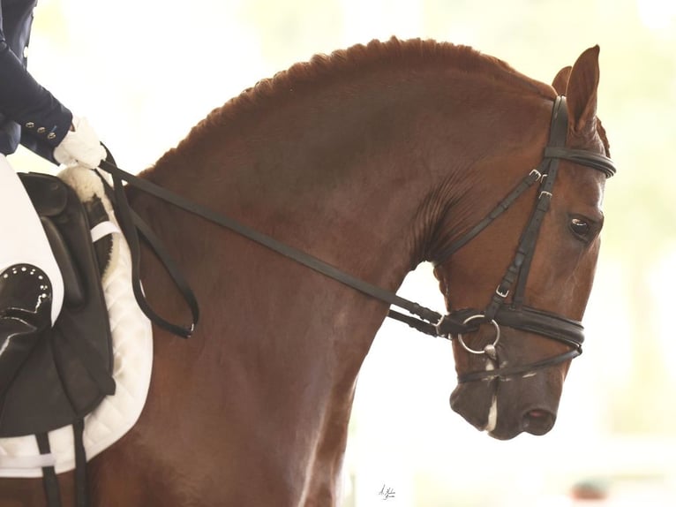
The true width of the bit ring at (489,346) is 0.07 meters.
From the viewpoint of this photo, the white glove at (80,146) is 2.23 meters away.
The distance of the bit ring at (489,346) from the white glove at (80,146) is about 0.78 meters.
